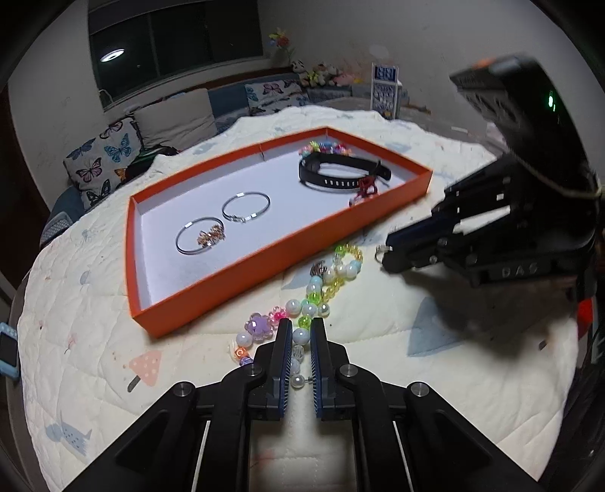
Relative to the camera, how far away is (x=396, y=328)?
132 millimetres

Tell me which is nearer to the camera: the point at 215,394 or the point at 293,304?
the point at 215,394

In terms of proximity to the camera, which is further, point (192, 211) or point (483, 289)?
point (192, 211)

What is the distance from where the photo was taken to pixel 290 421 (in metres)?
0.101

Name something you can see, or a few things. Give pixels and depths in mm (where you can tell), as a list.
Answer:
- orange tray [242,273]: 142 mm
- thin silver ring [379,252]

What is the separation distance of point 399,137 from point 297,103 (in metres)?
1.900

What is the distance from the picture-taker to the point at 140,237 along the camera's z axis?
0.201 meters

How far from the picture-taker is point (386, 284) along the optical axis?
154mm

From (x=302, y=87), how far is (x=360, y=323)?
2.535m

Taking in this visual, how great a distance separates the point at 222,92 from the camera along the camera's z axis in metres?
1.512

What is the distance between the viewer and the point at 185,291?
0.123 meters

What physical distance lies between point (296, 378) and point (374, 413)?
6.6 cm

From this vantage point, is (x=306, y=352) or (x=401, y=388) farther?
(x=306, y=352)

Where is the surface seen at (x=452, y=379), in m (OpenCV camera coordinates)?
(0.089, 0.069, 0.104)

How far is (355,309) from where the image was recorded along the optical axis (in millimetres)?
144

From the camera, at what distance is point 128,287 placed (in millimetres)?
126

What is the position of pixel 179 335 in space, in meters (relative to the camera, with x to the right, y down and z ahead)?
(-0.082, 0.049, 0.135)

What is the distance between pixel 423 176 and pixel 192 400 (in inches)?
9.96
